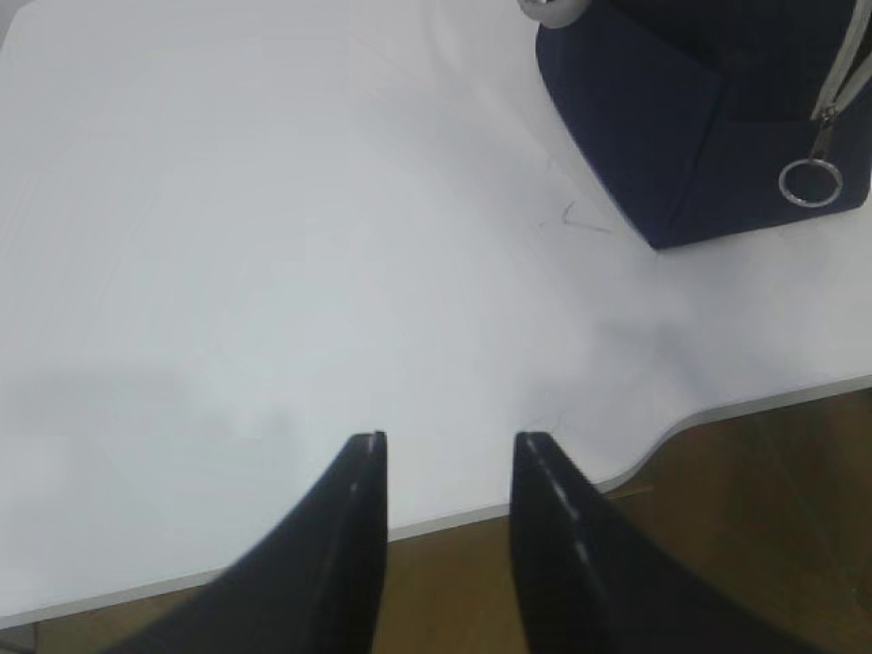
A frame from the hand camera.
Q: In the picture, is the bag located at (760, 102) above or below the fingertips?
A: In the picture, the bag located at (760, 102) is above the fingertips.
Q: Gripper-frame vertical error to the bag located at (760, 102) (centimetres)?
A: It's 4.7 cm up in the gripper's frame.
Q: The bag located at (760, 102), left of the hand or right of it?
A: Hmm, right.
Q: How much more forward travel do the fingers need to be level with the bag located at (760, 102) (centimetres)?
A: Looks like 28.4 cm.
